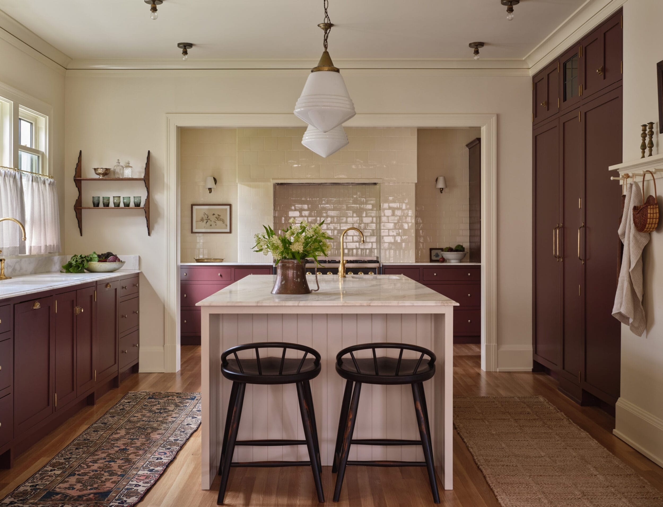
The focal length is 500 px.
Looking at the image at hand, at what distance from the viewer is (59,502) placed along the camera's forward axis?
231 centimetres

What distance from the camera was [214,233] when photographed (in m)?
7.04

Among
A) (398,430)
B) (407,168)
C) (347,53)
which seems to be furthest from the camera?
(407,168)

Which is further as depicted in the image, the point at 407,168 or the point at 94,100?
the point at 407,168

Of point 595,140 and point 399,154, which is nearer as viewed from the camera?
point 595,140

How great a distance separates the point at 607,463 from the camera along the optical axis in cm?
270

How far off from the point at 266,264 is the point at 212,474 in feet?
12.4

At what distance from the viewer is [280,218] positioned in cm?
704

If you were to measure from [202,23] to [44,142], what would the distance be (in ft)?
5.85

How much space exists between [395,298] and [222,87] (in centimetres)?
310

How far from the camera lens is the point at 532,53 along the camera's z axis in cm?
446

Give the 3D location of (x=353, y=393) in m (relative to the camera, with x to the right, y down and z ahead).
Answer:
(0.11, 0.68, 2.44)

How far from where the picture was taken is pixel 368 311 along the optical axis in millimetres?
2426

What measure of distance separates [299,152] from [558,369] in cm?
413

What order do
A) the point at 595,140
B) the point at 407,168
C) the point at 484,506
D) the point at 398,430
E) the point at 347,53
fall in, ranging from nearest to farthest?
the point at 484,506
the point at 398,430
the point at 595,140
the point at 347,53
the point at 407,168

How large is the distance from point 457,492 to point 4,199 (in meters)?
3.59

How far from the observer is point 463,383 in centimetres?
432

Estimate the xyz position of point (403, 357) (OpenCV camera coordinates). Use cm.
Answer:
(39, 56, 272)

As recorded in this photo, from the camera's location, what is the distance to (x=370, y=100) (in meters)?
4.66

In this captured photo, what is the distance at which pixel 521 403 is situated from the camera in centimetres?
373

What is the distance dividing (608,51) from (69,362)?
4.19 m

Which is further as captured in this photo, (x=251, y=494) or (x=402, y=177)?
(x=402, y=177)

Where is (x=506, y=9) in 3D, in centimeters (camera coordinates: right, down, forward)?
(125, -174, 356)
